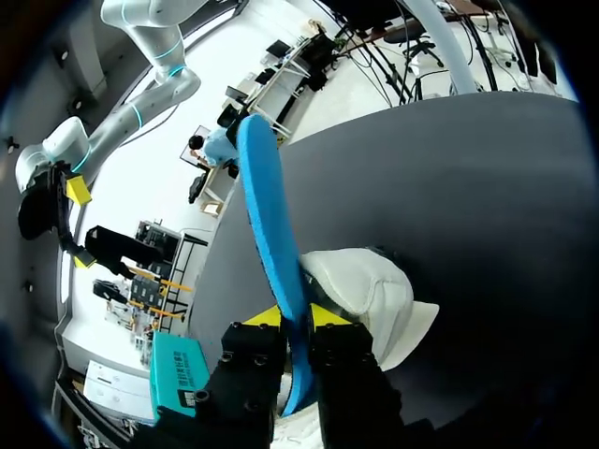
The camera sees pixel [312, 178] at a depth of 36.9 cm.
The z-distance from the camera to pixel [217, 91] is 256.2 cm.
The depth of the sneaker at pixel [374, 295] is 10.3 cm.
